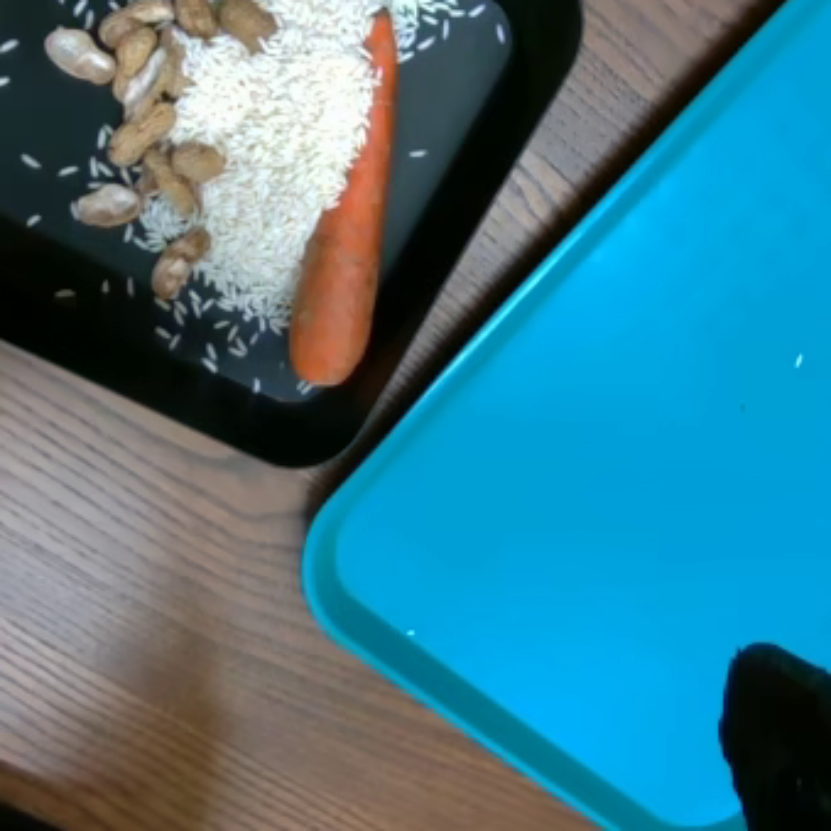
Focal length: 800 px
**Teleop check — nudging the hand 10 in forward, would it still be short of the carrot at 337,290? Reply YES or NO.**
NO

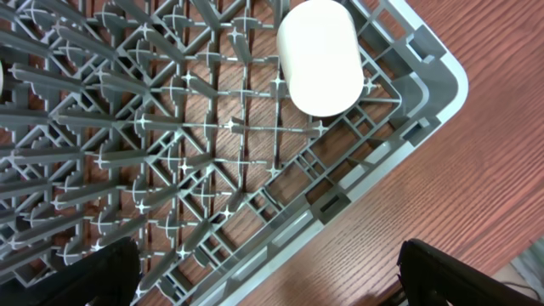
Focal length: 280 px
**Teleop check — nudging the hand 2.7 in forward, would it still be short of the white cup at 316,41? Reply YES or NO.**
YES

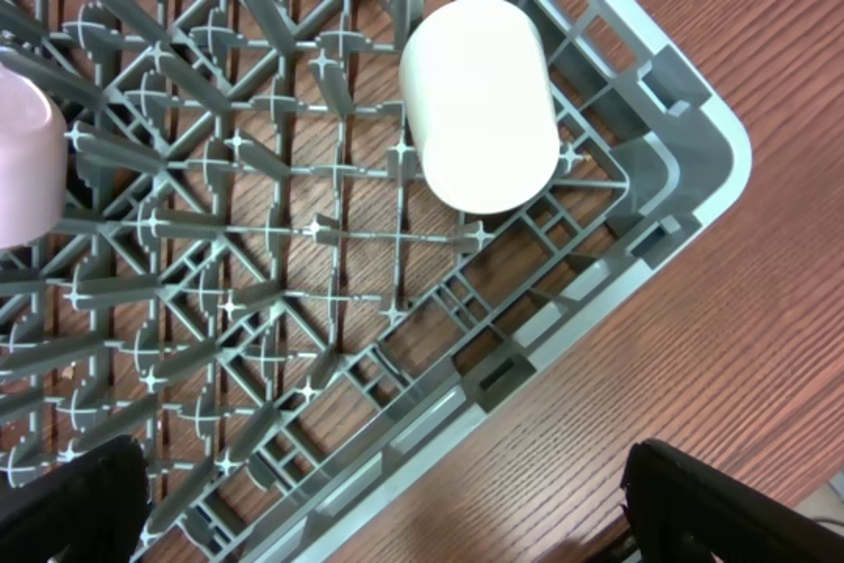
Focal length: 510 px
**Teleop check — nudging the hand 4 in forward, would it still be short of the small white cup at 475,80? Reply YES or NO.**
YES

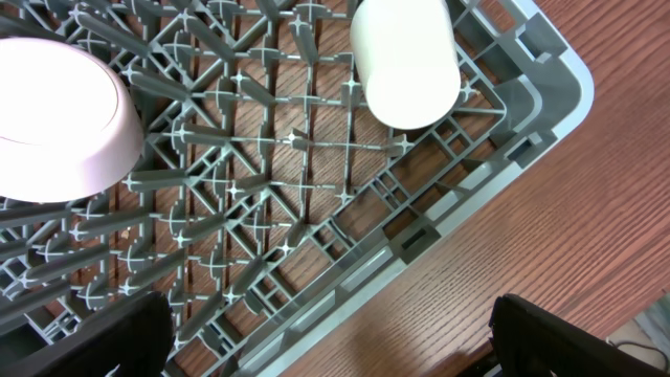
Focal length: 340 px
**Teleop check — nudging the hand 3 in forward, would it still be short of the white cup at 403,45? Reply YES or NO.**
YES

